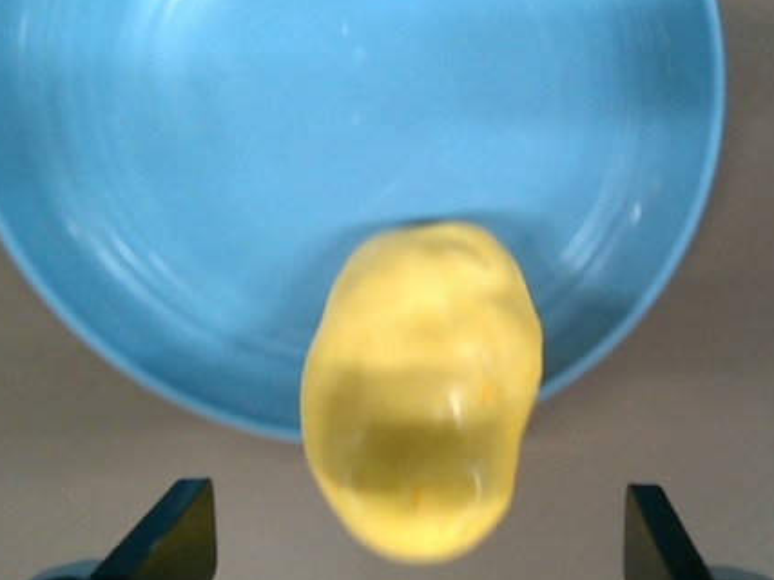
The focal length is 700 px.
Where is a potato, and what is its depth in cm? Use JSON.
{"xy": [421, 385], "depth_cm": 17.5}
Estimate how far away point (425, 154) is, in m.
0.210
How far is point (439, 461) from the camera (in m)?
0.175
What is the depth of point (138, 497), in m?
0.260
